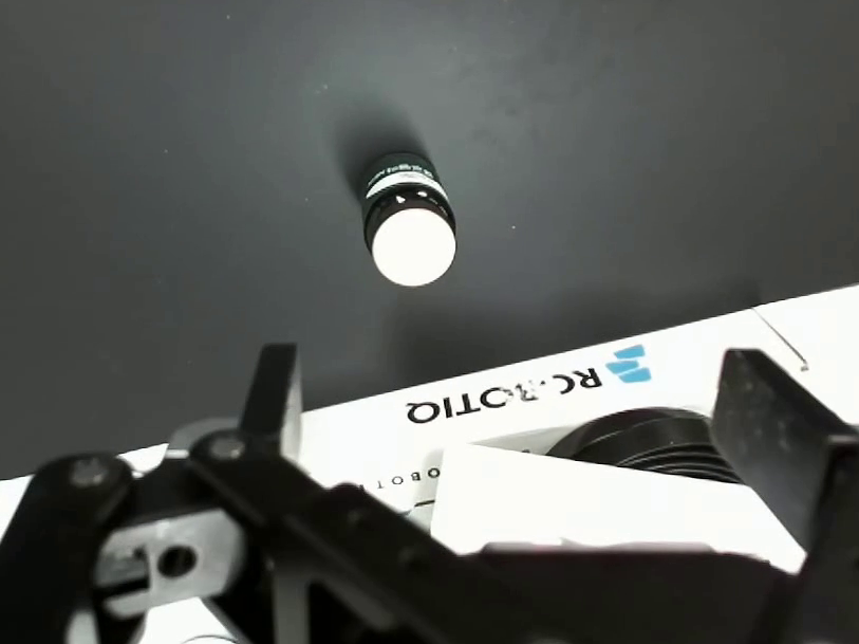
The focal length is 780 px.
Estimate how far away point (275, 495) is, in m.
0.101
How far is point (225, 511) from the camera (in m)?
0.105
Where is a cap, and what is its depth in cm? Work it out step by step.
Pixel: (413, 247)
Edge pixels: (371, 245), (455, 245)
Size in the image = 455 − 371 = 84 px
True size ≈ 5.5 cm
Depth = focal length × true size / size in the image = 780 × 5.5 / 84 = 51.1 cm
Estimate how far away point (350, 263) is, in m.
0.634
